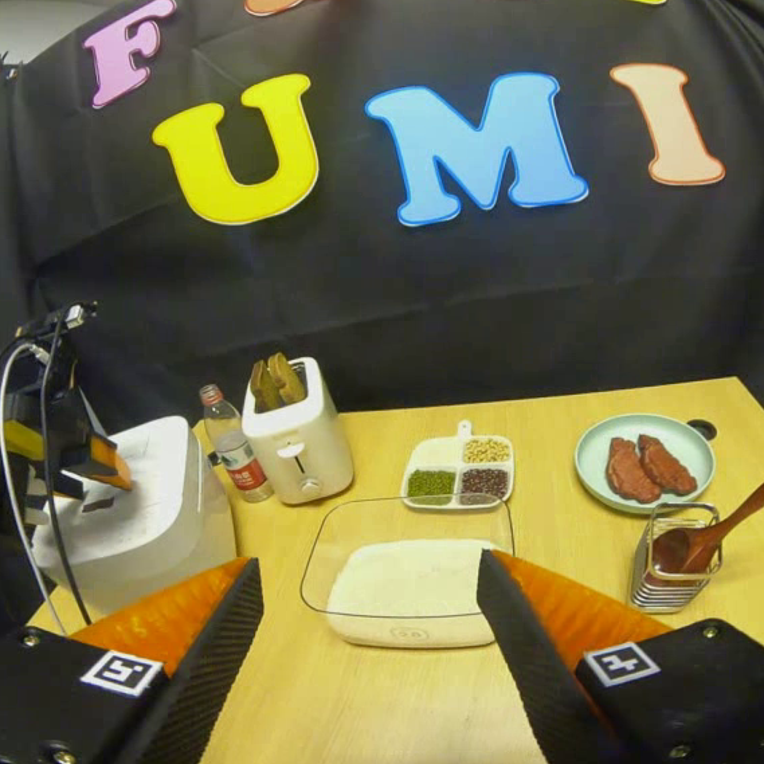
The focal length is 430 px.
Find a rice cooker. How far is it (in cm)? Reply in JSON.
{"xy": [147, 516], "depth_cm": 41.3}
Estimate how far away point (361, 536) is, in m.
0.529
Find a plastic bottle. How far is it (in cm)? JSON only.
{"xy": [234, 445], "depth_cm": 58.7}
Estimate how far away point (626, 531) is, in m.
0.413
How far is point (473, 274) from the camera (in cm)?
72.9
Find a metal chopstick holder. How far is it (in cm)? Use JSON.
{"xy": [665, 584], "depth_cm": 27.3}
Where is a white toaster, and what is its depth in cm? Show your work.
Position in the image: (297, 439)
Opposite edges: (254, 451), (338, 418)
Span in the image = √((338 − 254)² + (451 − 418)²) = 90 px
Physical span ≈ 12.2 cm
Depth = focal length × physical span ÷ span in the image = 430 × 12.2 ÷ 90 = 58.3 cm
